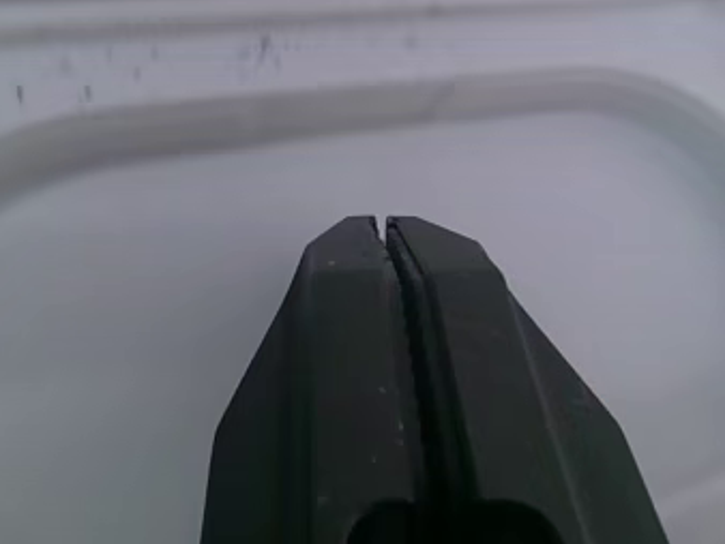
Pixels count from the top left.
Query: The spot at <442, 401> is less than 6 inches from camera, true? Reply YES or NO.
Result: YES
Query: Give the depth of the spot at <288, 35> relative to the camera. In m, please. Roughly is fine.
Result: around 0.12 meters
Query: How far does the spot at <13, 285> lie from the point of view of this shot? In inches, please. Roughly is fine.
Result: around 4 inches
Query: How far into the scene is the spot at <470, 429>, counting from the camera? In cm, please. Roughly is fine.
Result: around 6 centimeters
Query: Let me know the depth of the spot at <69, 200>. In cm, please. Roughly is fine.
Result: around 10 centimeters
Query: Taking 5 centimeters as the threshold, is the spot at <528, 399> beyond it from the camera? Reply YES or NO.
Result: YES
